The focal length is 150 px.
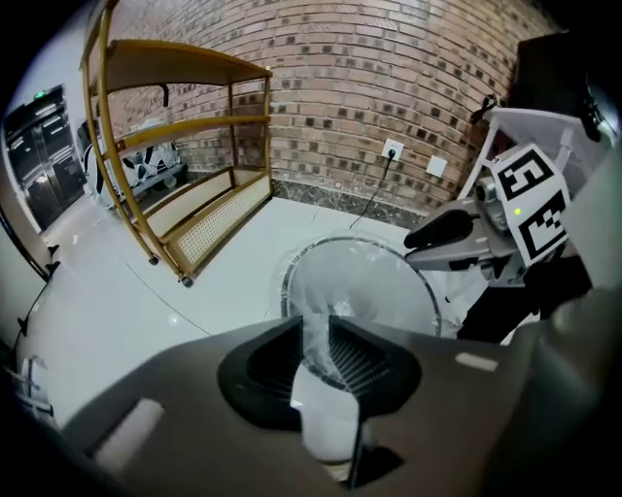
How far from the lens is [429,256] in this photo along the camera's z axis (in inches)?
5.79

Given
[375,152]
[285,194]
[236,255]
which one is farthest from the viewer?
[285,194]

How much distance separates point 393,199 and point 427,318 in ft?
2.336

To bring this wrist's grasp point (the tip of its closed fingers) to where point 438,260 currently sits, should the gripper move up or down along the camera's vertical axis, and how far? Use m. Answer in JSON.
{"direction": "up", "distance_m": 0.037}

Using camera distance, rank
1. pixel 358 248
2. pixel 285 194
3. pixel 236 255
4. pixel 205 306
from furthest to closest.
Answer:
pixel 285 194 > pixel 236 255 > pixel 205 306 > pixel 358 248

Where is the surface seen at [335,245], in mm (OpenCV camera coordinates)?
(38, -2, 255)

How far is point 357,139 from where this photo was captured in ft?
1.891

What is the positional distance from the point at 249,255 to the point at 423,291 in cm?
53.8

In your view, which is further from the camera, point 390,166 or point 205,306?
point 390,166

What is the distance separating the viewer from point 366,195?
2.458 feet

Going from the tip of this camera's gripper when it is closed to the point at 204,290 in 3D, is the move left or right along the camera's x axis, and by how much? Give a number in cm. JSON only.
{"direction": "left", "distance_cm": 36.8}

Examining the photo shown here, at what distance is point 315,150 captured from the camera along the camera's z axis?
2.172ft

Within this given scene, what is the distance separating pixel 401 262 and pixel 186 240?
55.5 centimetres

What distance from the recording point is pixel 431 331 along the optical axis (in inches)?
6.10

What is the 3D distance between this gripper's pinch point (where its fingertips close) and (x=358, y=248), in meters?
0.174

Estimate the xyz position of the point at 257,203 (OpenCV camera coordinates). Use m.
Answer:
(-0.289, -0.218, 0.701)

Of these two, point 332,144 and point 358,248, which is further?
point 332,144

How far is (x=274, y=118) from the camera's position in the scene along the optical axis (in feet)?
1.923

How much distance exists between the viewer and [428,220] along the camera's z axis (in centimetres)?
18.0

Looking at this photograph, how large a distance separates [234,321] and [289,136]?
32.53 inches

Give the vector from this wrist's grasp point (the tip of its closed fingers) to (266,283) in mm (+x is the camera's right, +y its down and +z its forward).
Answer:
(-163, 71, 350)

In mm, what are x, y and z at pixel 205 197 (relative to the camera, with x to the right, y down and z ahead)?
(-580, -261, 660)

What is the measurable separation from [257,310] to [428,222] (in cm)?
45.1

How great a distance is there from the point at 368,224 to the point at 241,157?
857 mm

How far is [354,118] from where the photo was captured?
51.8cm

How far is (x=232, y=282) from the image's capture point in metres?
0.444

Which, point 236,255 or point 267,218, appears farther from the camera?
point 267,218
